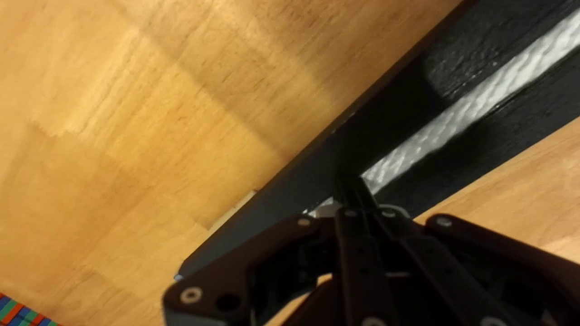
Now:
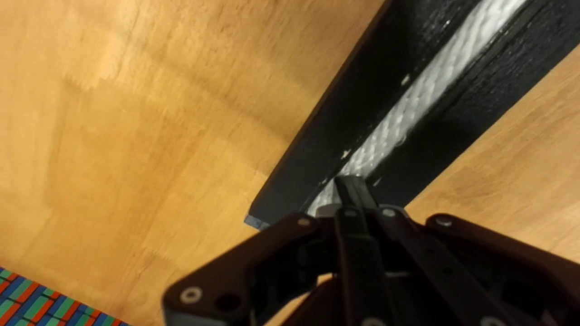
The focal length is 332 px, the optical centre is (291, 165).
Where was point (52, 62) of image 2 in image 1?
[23, 109]
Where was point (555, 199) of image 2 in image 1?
hidden
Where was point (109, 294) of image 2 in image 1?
[43, 297]
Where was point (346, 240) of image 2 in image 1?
on the gripper
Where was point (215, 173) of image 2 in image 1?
[159, 219]
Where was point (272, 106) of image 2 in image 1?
[214, 179]
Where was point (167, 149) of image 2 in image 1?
[119, 193]
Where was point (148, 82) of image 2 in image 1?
[109, 142]
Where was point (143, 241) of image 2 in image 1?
[85, 259]
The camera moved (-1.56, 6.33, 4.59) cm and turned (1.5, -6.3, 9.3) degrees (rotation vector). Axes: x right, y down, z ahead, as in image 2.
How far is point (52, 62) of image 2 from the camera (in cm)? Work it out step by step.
Match in image 1: (23, 109)
Lens distortion: small
Without the rotation = (23, 109) rotated by (-1.5, 6.3, -9.3) degrees = (75, 160)
Shift in y = 160 - 62 = 98 px
Pixels from centre = 160 - 165 = -5 px
Depth = (focal length * move down - pixels from centre * move ahead) / shift = (332 * 6.33 - (-5) * 4.59) / 98 = (2101.56 - (-22.95)) / 98 = 2124.51 / 98 = 21.7 cm
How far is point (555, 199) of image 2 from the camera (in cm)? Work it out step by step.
Match in image 1: hidden, so can't triangulate
Estimated depth ~ 22.4 cm
